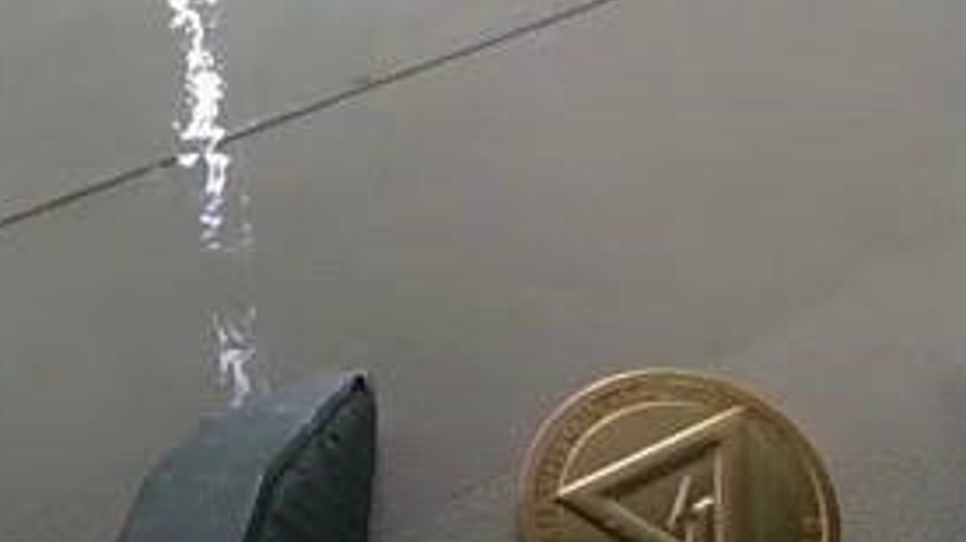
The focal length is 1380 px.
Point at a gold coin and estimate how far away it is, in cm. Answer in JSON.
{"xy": [677, 501], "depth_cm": 10.2}
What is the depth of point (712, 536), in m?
0.101
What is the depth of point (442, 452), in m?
0.108
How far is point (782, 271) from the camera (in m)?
0.120
